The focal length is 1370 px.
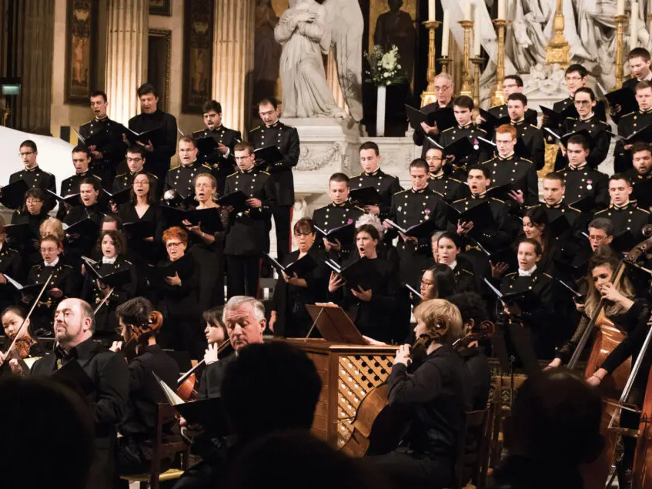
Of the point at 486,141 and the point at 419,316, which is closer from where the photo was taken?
the point at 419,316

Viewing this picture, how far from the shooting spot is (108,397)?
5.30m

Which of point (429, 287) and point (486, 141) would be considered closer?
point (429, 287)

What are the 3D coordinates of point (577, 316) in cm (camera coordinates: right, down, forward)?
(145, 42, 795)

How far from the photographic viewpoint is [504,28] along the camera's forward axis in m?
12.0

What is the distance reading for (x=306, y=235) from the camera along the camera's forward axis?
28.2ft

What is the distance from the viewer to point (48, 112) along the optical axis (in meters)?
16.3

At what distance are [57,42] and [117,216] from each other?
26.8ft

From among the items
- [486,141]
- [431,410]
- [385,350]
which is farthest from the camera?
[486,141]

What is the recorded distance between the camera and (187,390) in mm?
6153

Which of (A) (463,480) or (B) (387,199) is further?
(B) (387,199)

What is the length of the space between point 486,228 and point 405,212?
571 mm

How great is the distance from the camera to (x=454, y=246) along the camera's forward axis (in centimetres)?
787

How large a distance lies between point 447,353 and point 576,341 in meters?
1.79

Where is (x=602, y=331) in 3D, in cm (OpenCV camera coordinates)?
(134, 42, 668)

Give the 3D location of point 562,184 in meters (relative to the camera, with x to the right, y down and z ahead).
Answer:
(1.44, -0.37, 8.38)

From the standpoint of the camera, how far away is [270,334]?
9211mm

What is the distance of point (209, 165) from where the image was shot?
9.90 meters

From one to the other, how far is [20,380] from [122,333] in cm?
354

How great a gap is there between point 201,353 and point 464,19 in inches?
195

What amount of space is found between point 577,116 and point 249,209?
7.66 ft

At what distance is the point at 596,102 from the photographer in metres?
9.69

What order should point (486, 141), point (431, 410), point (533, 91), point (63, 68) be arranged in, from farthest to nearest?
1. point (63, 68)
2. point (533, 91)
3. point (486, 141)
4. point (431, 410)
